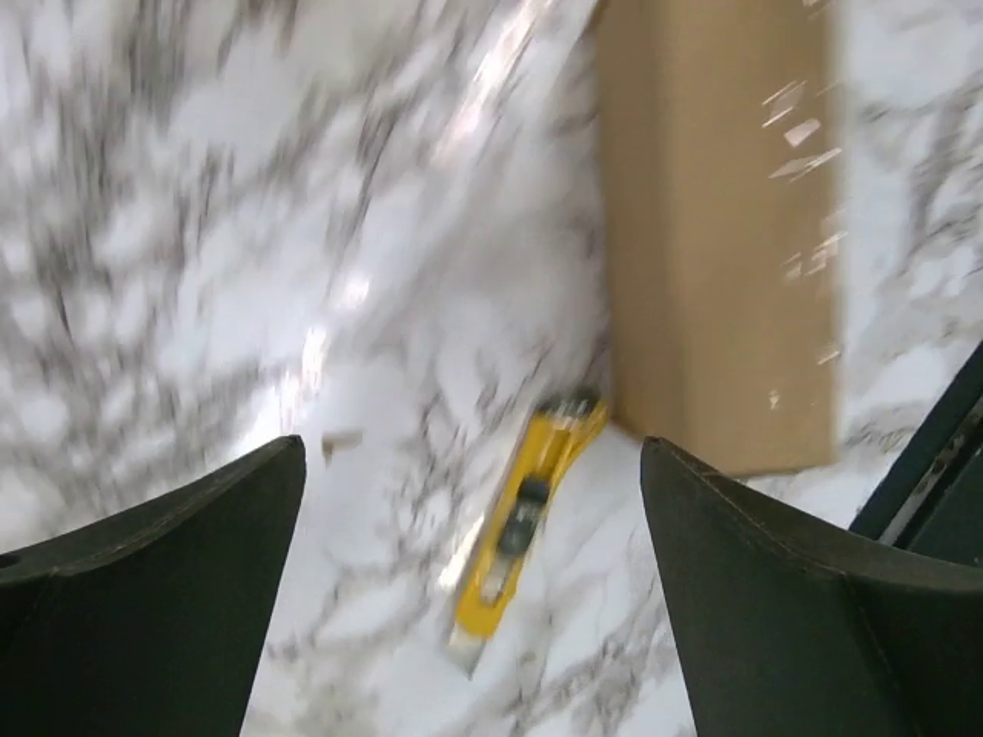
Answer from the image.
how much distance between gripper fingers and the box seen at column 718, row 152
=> ~12.0 cm
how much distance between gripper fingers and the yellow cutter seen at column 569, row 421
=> ~13.6 cm
